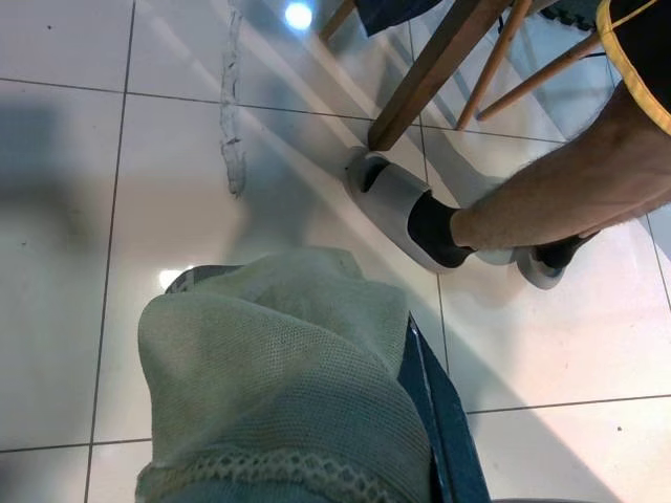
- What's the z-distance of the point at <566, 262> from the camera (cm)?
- around 77.6 cm
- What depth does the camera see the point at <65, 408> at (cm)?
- around 59.9 cm
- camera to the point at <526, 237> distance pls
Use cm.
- around 52.9 cm
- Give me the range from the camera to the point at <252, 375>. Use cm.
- around 7.3 cm
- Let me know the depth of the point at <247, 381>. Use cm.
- around 7.2 cm
